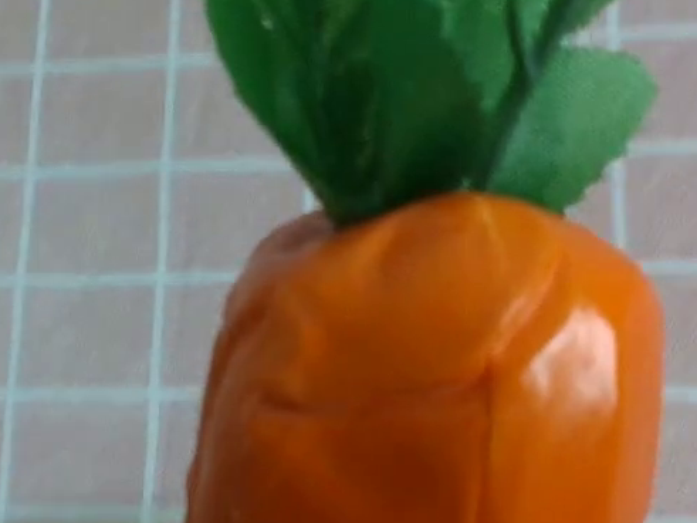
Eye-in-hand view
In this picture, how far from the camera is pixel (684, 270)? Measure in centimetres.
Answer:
Its depth is about 28.2 cm.
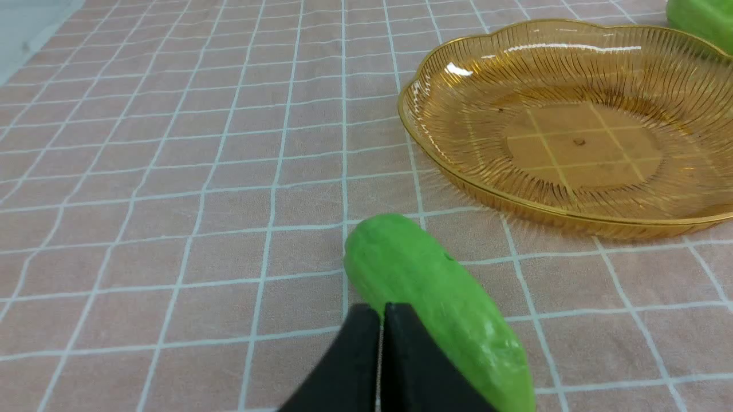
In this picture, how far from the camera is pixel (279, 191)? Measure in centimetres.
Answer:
Its depth is about 34.9 cm.
